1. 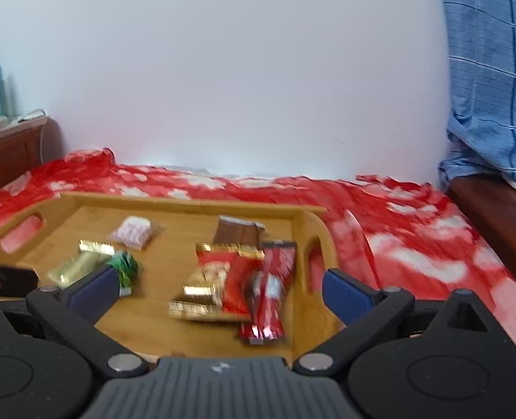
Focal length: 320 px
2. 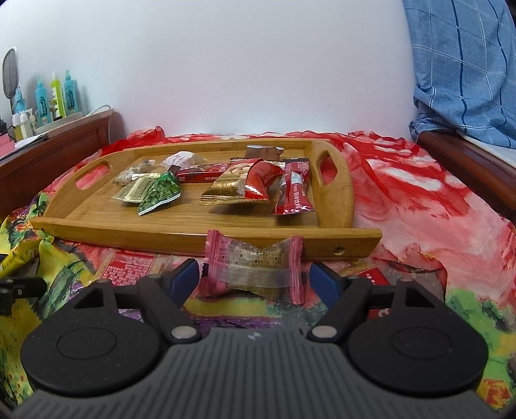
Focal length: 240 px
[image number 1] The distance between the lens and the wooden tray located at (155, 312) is 25 cm.
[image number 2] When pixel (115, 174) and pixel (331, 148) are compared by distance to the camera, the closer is pixel (331, 148).
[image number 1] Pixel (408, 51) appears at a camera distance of 56 cm.
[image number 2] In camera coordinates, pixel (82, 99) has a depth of 68 cm.
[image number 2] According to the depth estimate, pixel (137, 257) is 17 cm from the camera.
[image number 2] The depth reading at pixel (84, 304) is 6 cm.
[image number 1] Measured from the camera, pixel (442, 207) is 52 cm away.
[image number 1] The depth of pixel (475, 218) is 46 cm.
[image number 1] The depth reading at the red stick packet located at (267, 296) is 25 cm.
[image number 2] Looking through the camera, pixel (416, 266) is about 14 cm away.
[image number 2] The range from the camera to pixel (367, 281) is 9 cm.
